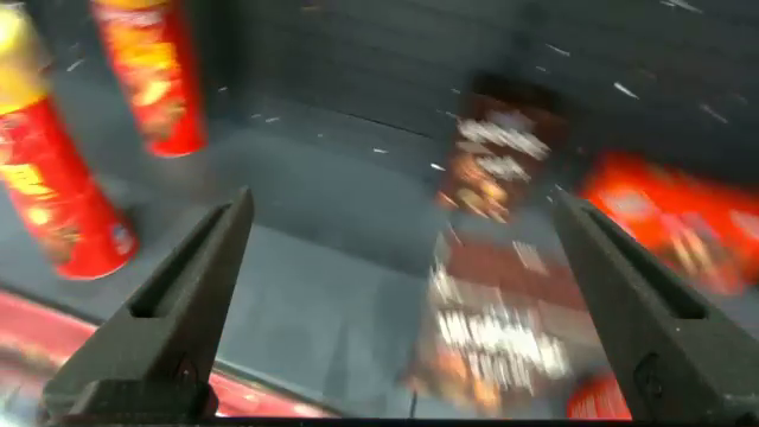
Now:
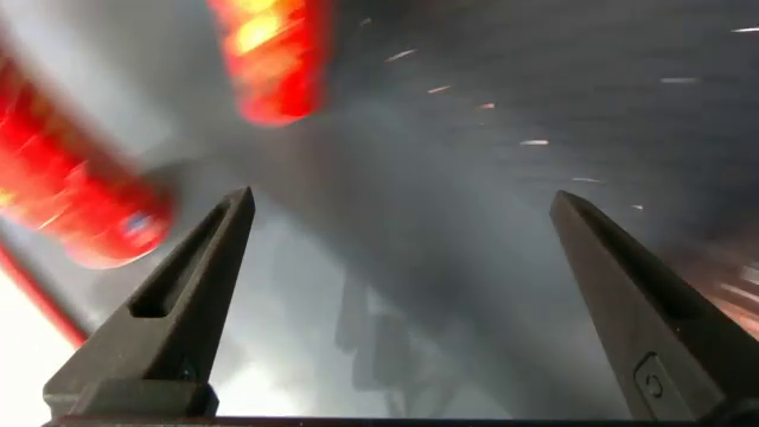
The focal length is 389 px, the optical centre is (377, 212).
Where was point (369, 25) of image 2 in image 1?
[230, 81]
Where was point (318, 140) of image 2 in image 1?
[213, 164]
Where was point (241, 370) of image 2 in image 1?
hidden
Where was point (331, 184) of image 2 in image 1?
[230, 187]
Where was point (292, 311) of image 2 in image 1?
hidden
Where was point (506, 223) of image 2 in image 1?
[362, 180]
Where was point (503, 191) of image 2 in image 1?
[355, 163]
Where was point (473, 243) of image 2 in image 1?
[343, 197]
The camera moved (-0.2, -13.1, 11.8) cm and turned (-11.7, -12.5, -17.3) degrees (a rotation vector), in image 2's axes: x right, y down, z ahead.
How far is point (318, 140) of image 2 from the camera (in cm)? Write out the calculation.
In image 1: (213, 164)
Lens distortion: small
Without the rotation = (213, 164) rotated by (11.7, 12.5, 17.3) degrees = (332, 52)
Shift in y = 52 - 140 = -88 px
Pixels from centre = 52 - 212 = -160 px
Depth = (focal length * move down - pixels from centre * move ahead) / shift = (389 * (-13.1) - (-160) * 11.8) / (-88) = (-5095.9 - (-1888)) / (-88) = -3207.9 / (-88) = 36.5 cm
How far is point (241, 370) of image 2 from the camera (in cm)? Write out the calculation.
In image 1: hidden, so can't triangulate
Depth by eye ~ 26.0 cm
